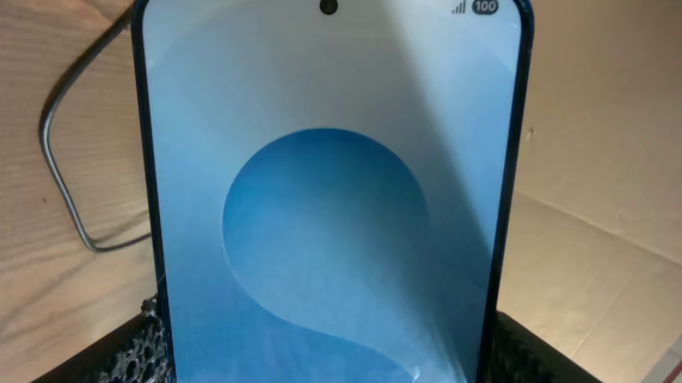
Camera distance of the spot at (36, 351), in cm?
30.8 centimeters
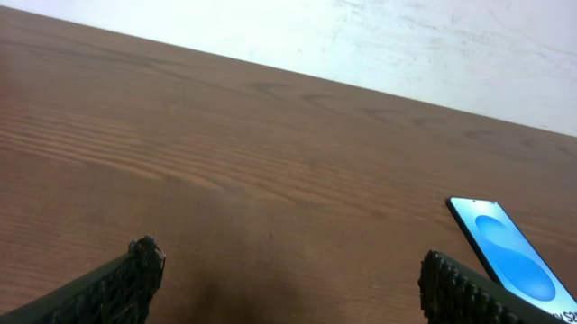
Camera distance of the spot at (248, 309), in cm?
21.7 centimeters
